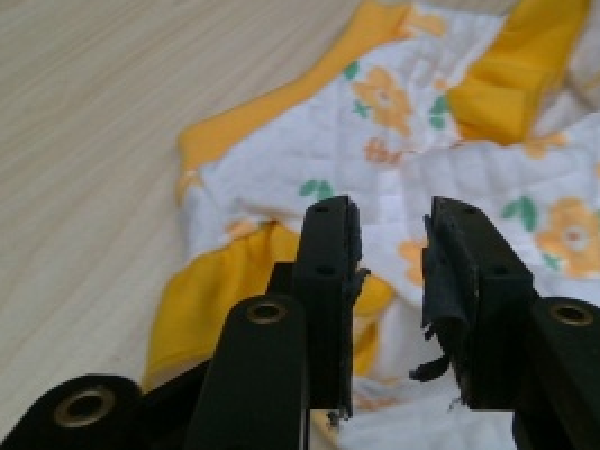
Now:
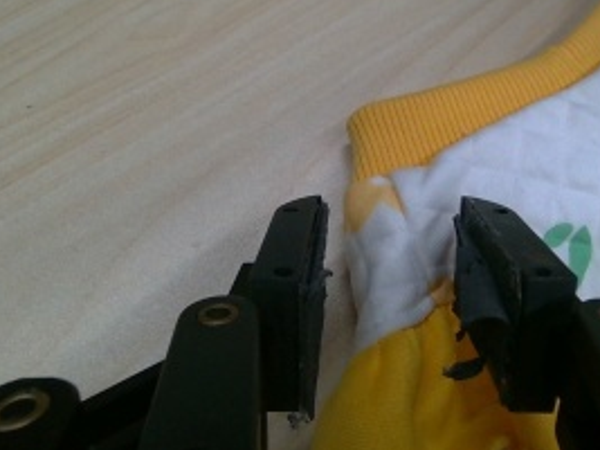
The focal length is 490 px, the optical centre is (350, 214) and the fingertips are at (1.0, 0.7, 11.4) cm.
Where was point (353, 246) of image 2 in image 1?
[180, 215]
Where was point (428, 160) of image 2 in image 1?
[219, 156]
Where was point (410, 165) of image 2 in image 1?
[209, 160]
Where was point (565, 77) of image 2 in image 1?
[310, 89]
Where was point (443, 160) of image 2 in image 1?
[229, 154]
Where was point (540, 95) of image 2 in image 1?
[292, 104]
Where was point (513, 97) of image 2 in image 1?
[277, 108]
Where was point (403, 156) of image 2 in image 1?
[206, 155]
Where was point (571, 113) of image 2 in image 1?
[310, 111]
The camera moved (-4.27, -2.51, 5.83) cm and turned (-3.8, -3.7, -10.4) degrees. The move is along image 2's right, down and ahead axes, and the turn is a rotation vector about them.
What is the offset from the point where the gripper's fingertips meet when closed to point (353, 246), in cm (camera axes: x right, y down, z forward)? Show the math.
Same point in image 1: (180, 215)
Lens distortion: small
Without the rotation = (180, 215) rotated by (3.8, 3.7, 10.4) degrees = (219, 156)
Disparity in x = 219 - 353 = -134 px
Pixels from centre = 219 - 350 = -131 px
Depth = (focal length * move right - pixels from centre * move ahead) / disparity = (490 * (-4.27) - (-131) * 5.83) / (-134) = (-2092.3 - (-763.73)) / (-134) = -1328.57 / (-134) = 9.9 cm
Right of the camera = (x - centre x) * depth / focal length = (353 - 350) * 9.9 / 490 = 0.1 cm
Down from the camera = (y - centre y) * depth / focal length = (246 - 214) * 9.9 / 490 = 0.6 cm
From the fingertips = (right, down, depth) - fingertips = (0.1, 0.6, 9.9) - (1.0, 0.7, 11.4) = (-0.9, -0.1, -1.5) cm
If I closed now, would that point be between the fingertips? yes
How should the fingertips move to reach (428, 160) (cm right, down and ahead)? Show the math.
Same point in image 1: (219, 156)
Lens distortion: small
Without the rotation = (219, 156) rotated by (3.8, 3.7, 10.4) degrees = (266, 104)
Disparity in x = 266 - 428 = -162 px
Pixels from centre = 266 - 350 = -84 px
Depth = (focal length * move right - pixels from centre * move ahead) / disparity = (490 * (-4.27) - (-84) * 5.83) / (-162) = (-2092.3 - (-489.72)) / (-162) = -1602.58 / (-162) = 9.9 cm
Right of the camera = (x - centre x) * depth / focal length = (428 - 350) * 9.9 / 490 = 1.6 cm
Down from the camera = (y - centre y) * depth / focal length = (160 - 214) * 9.9 / 490 = -1.1 cm
From the fingertips = (right, down, depth) - fingertips = (1.6, -1.1, 9.9) - (1.0, 0.7, 11.4) = (0.6, -1.8, -1.5) cm
If I closed now, would that point be between the fingertips? no
